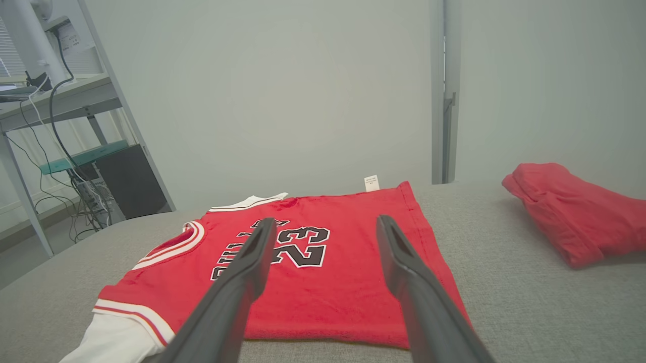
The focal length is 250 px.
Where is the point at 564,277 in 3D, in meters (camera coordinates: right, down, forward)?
(0.230, 0.071, 0.230)

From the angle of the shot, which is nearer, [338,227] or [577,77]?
[338,227]

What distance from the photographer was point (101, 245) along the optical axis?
0.49 meters

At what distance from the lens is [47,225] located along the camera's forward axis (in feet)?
6.30

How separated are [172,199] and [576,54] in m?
1.29

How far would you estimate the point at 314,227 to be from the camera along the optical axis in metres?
0.38

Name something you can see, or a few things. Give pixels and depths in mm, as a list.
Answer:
- dark box (128,178): 1527 mm
- metal-framed desk (61,98): 902 mm

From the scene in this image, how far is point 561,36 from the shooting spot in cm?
54.6

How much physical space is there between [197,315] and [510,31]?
0.81m

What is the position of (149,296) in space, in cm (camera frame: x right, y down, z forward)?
(-21.3, 11.5, 30.0)

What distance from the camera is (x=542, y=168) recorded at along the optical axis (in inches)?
12.58

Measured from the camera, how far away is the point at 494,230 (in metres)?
0.31

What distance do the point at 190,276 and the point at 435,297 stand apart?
1.088ft

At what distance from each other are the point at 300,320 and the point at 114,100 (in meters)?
1.20

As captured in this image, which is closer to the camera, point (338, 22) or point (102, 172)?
point (338, 22)

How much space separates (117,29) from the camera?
699 mm

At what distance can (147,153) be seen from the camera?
2.866ft

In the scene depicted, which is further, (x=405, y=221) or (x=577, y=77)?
(x=577, y=77)
